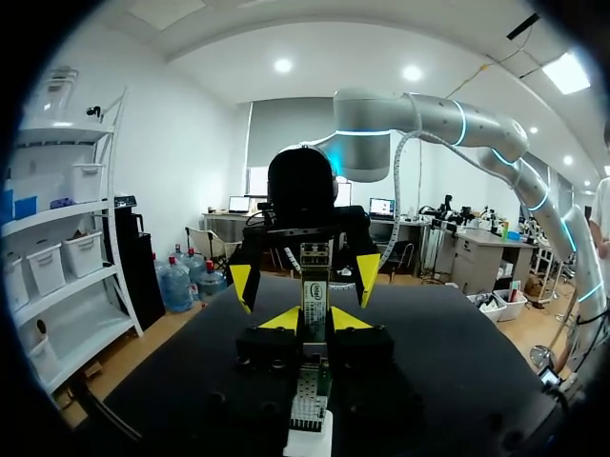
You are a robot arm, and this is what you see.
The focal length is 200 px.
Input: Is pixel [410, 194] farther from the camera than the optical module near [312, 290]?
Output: yes
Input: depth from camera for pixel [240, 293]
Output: 14.3 centimetres
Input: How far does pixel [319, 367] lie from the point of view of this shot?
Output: 11.0 centimetres
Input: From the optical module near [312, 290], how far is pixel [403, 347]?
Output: 30.5 centimetres
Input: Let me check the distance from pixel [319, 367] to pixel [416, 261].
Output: 265.8 centimetres
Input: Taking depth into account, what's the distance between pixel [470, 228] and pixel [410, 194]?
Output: 102.3 centimetres
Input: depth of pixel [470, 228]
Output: 211.9 centimetres
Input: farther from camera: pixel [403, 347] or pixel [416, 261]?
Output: pixel [416, 261]
